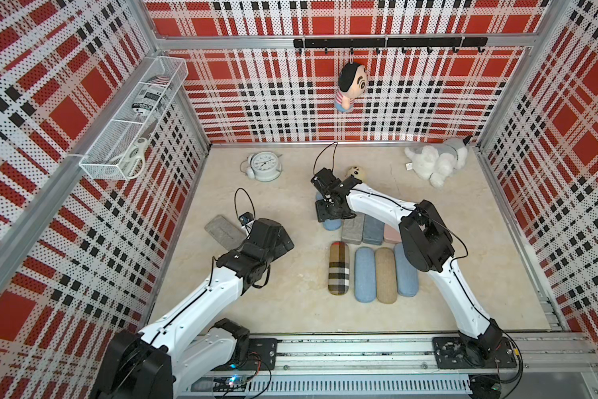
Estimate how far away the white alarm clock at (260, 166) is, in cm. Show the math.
Opposite edges: (260, 151), (260, 181)
Physical size ≈ 12.0 cm
Apparent size = 181 - 151 = 30 px
Focal length ≈ 290 px
Depth = focal length * physical size / apparent size = 290 * 12.0 / 30 = 116.0 cm
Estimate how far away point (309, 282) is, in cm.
87.4
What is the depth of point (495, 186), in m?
1.151
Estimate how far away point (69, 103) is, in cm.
64.0
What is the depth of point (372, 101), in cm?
113.8
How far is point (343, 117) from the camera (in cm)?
120.9
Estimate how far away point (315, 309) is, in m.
0.825
